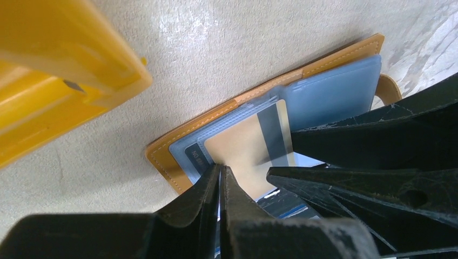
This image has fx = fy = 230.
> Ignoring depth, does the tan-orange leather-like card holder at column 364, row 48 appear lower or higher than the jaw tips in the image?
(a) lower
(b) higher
b
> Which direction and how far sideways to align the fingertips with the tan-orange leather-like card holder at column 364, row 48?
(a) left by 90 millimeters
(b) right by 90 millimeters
b
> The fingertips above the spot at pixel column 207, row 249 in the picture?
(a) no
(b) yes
b
